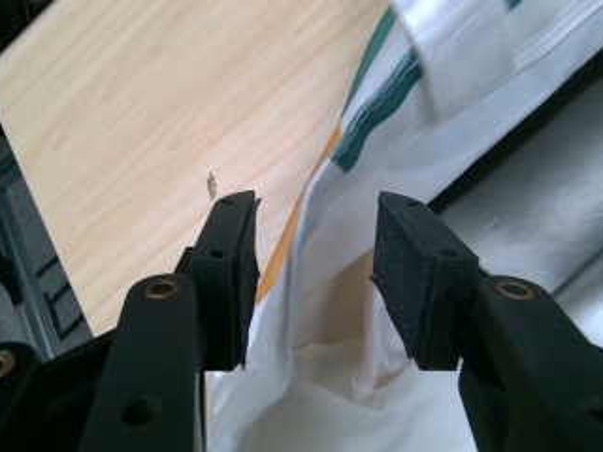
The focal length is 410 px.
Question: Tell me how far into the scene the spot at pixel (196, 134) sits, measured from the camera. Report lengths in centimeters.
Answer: 24.4 centimeters.

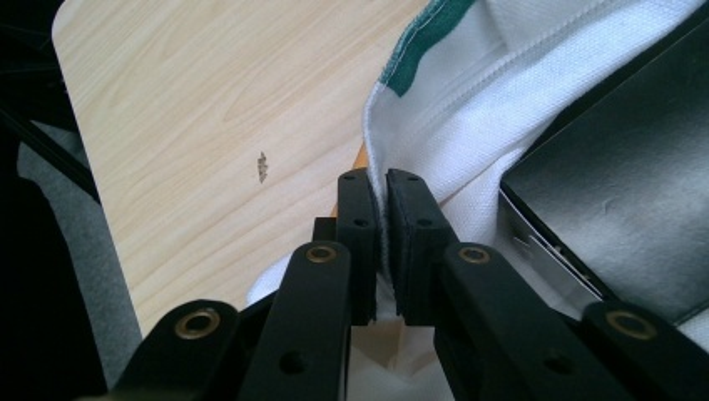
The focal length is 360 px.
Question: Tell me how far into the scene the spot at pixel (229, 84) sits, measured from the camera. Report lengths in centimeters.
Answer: 20.7 centimeters.

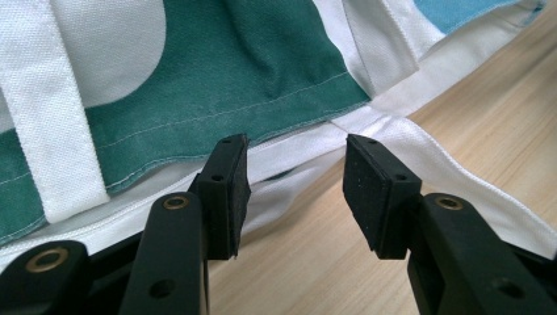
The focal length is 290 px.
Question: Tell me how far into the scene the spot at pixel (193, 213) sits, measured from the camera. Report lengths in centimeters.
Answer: 7.0 centimeters.

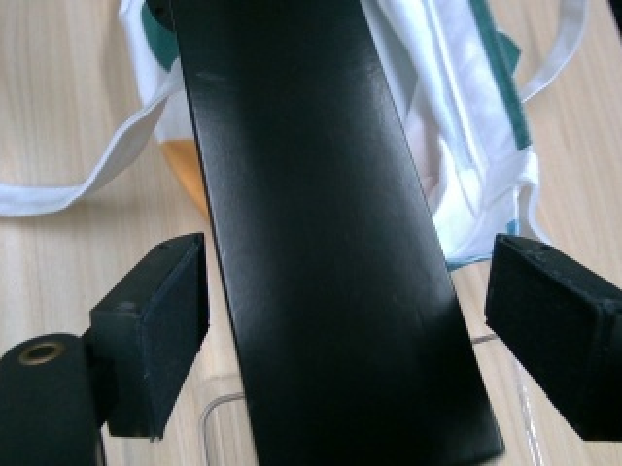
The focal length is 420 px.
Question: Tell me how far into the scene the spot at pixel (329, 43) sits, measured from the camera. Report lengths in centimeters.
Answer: 9.0 centimeters.

